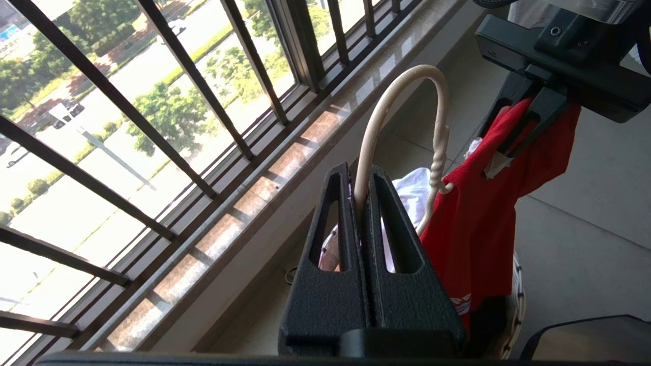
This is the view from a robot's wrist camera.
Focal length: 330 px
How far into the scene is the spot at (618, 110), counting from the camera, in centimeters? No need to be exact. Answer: 22 cm, roughly.
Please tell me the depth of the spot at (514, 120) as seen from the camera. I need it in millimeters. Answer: Maybe 237 mm.
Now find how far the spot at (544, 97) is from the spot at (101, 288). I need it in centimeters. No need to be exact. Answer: Roughly 88 cm.
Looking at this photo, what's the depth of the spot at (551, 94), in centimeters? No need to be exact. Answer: It's roughly 23 cm from the lens.
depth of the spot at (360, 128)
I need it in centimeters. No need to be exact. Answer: Roughly 101 cm from the viewpoint.
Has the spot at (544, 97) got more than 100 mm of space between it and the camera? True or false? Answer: True
